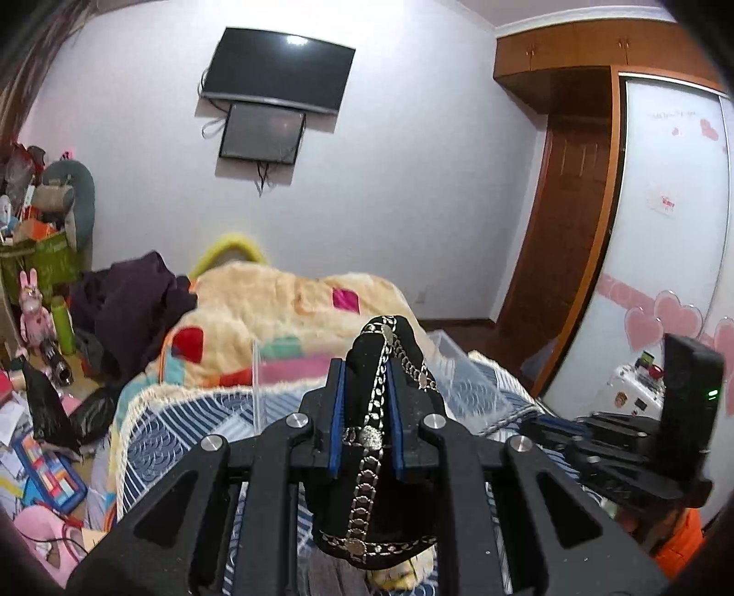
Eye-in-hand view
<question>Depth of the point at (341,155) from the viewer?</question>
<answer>140.2 centimetres</answer>
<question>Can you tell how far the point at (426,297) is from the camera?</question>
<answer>206.2 centimetres</answer>
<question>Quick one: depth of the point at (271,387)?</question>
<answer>33.9 centimetres</answer>
